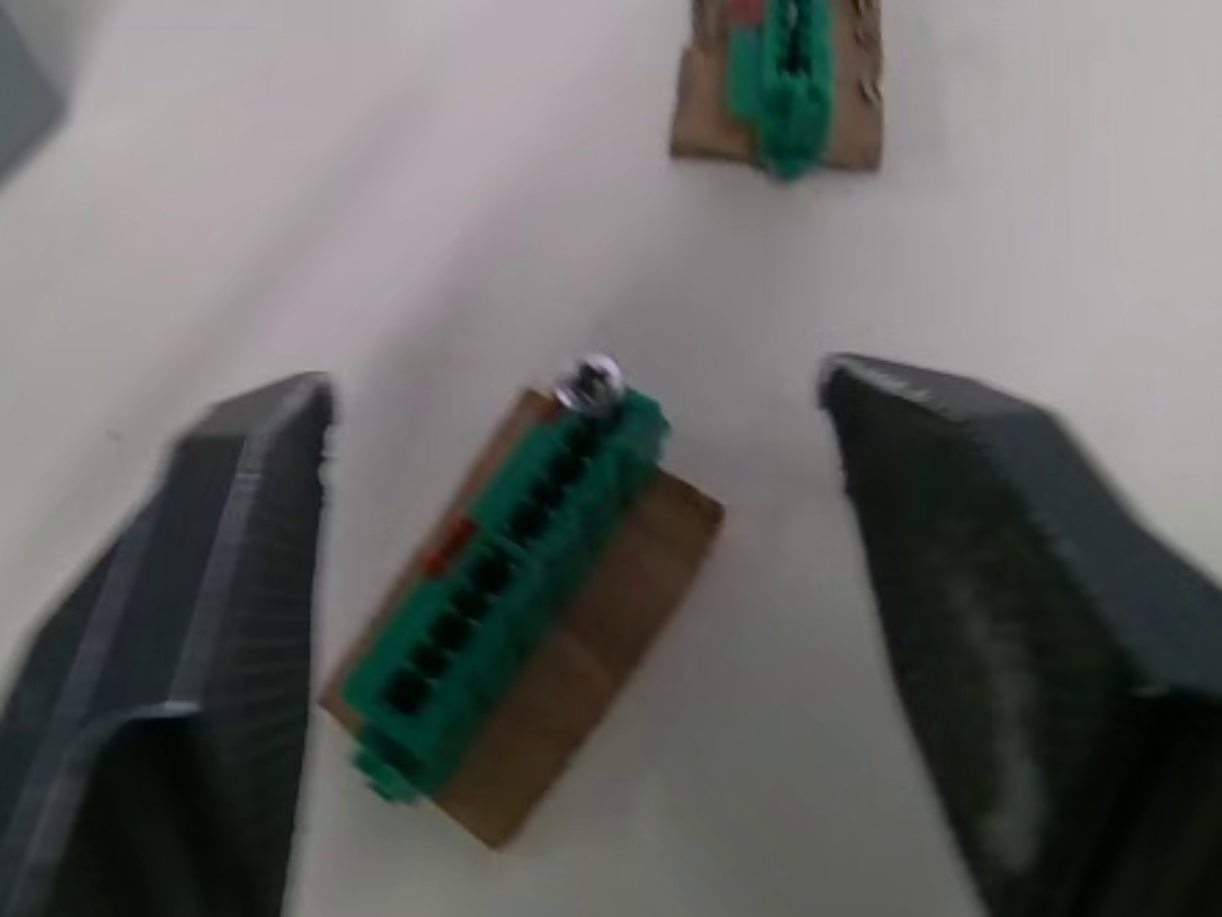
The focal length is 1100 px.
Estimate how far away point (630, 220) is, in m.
0.14
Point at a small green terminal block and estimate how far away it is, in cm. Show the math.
Location: (505, 569)
Endpoints: (366, 774), (630, 391)
Size in pixels = sqrt((630 - 366)^2 + (774 - 391)^2) = 465 px
Actual size: about 4.6 cm
Distance from the camera = focal length * actual size / size in pixels = 1100 * 4.6 / 465 = 10.9 cm
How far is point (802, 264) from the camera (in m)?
0.14
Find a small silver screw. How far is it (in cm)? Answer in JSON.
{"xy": [591, 389], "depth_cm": 11.3}
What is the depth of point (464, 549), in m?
0.11
